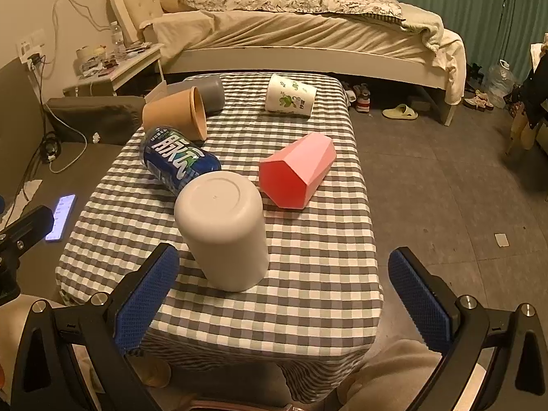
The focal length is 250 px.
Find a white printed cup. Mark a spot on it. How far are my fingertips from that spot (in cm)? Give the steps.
Where the fingertips would meet: at (286, 243), depth ≈ 12.9 cm
White printed cup: at (291, 95), depth ≈ 40.1 cm
Forward = object depth − fingertip depth = 40.1 − 12.9 = 27.2 cm
Right of the fingertips ≈ 1.1 cm
Down from the fingertips ≈ -16.5 cm
Total distance = √(forward² + right² + down²) = √(27.2² + 1.1² + (-16.5)²) = 31.8 cm
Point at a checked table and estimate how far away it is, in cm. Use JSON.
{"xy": [318, 291], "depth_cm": 21.7}
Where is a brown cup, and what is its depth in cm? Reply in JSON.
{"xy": [177, 114], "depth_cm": 32.8}
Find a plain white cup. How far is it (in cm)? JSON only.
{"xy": [224, 230], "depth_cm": 15.9}
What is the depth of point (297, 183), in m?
0.255
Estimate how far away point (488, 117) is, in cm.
153.7
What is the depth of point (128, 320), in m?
0.059
